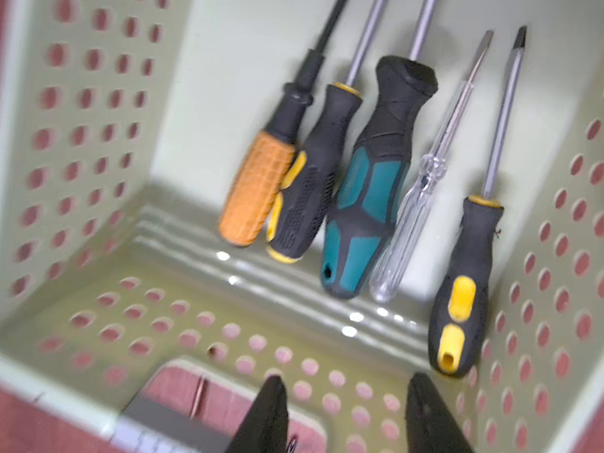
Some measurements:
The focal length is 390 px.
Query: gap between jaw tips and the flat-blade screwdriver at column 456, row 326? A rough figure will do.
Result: About 0.10 meters.
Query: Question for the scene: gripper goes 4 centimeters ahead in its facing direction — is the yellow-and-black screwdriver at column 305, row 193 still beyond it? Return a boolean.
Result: True
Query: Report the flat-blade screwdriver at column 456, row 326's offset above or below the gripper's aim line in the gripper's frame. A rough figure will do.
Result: Down by 0.05 meters.
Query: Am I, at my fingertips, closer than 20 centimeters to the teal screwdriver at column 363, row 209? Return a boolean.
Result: True
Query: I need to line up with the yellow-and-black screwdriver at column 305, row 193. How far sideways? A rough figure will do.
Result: Left by 0.02 meters.
